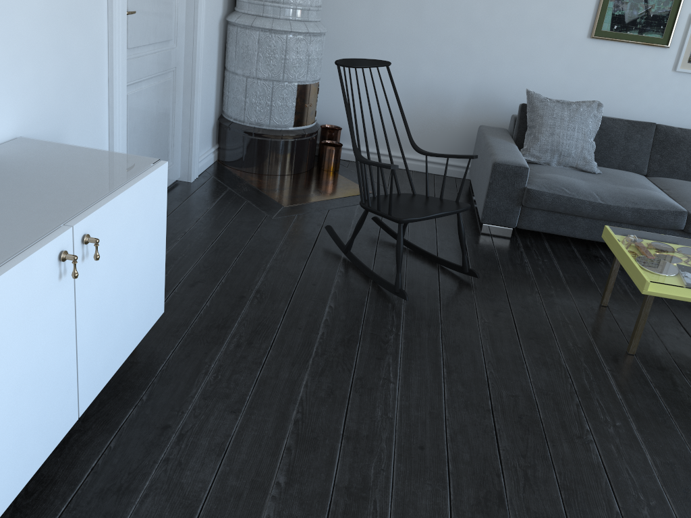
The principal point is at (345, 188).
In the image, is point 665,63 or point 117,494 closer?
point 117,494

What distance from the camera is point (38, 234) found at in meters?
8.71

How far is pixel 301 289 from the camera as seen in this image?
281 centimetres

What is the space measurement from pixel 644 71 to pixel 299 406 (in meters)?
3.70

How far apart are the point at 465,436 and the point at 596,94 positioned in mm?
3269

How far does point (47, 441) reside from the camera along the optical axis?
1565 mm

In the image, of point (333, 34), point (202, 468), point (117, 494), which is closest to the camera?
point (117, 494)

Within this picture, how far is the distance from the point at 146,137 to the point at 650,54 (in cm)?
357

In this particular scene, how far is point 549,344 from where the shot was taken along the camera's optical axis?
2.64m

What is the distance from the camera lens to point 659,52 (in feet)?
14.2

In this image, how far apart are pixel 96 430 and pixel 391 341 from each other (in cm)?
117

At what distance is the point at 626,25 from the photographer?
4309mm

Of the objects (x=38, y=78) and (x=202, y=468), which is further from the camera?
(x=38, y=78)

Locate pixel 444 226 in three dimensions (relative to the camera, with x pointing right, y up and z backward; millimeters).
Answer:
(631, -243, -3794)

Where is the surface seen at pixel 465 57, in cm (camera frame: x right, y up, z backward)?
(92, 99, -452)

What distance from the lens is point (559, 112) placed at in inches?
157

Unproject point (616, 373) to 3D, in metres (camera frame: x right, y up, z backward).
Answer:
(1.14, -0.78, -2.49)

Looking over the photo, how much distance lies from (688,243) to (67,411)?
12170 mm

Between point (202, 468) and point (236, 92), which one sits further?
point (236, 92)

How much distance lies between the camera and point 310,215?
3679mm

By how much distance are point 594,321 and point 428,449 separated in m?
1.34

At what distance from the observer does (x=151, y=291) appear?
6.97ft

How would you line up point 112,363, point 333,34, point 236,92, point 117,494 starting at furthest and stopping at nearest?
point 333,34 > point 236,92 > point 112,363 > point 117,494
